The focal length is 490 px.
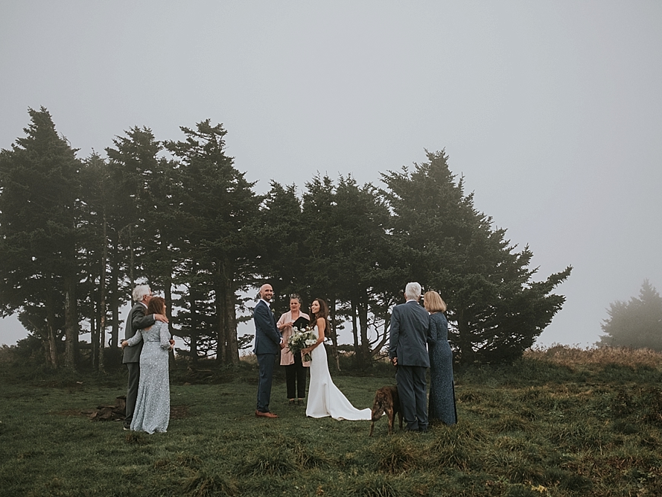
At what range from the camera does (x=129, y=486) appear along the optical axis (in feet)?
18.1

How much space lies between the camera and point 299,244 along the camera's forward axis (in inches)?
981

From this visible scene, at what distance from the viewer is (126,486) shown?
17.9ft

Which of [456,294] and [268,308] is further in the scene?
[456,294]

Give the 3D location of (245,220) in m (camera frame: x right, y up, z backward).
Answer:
(-4.39, 1.42, -25.15)

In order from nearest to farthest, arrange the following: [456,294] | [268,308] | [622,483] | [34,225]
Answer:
[622,483], [268,308], [456,294], [34,225]

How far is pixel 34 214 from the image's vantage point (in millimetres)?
25385

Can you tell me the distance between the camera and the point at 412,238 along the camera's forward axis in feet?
78.3

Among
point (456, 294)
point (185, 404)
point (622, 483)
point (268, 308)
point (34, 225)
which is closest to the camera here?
point (622, 483)

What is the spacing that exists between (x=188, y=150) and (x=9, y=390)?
563 inches

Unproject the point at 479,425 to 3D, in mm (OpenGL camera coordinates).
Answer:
(2562, -3048, -8401)

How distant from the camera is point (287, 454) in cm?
619

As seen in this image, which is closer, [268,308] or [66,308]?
[268,308]

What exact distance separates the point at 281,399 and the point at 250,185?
14.6m

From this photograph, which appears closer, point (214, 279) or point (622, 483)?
point (622, 483)

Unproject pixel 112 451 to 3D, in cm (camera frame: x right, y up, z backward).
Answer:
(-318, -294, -714)

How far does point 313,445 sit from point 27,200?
82.0 feet

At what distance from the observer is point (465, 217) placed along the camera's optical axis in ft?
82.6

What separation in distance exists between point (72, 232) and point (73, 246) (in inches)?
65.1

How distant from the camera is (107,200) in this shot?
26871 mm

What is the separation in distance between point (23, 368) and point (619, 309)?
5807cm

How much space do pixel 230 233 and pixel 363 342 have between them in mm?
8631

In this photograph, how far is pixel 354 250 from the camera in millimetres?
24095
